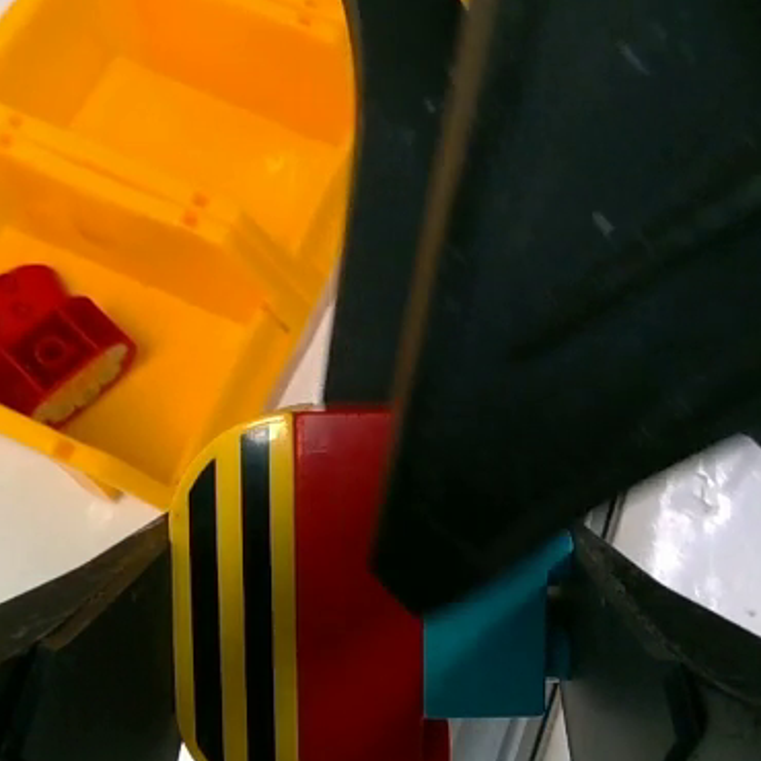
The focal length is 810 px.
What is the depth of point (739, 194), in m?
0.086
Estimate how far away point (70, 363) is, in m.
0.364
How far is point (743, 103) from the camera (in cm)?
8.6
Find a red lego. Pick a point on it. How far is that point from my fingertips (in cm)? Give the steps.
Where the fingertips would meet: at (378, 535), depth ≈ 14.9 cm
Red lego: at (70, 356), depth ≈ 36.4 cm
Ahead = object depth - fingertip depth = 36.4 - 14.9 = 21.5 cm
Right of the fingertips ≈ -14.8 cm
Down from the fingertips ≈ -5.7 cm
Total distance = √(ahead² + right² + down²) = √(21.5² + (-14.8)² + (-5.7)²) = 26.7 cm
